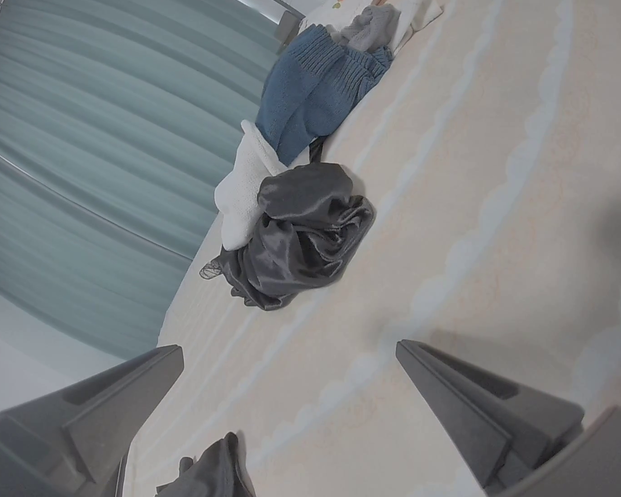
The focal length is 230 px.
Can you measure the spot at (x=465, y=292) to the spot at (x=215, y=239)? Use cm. About 85.1 cm
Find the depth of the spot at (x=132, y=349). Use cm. About 190.1 cm
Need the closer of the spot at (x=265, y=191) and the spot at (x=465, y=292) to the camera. The spot at (x=465, y=292)
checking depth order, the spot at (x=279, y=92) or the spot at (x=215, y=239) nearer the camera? The spot at (x=279, y=92)
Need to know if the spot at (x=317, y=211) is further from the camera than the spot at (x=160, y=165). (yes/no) No
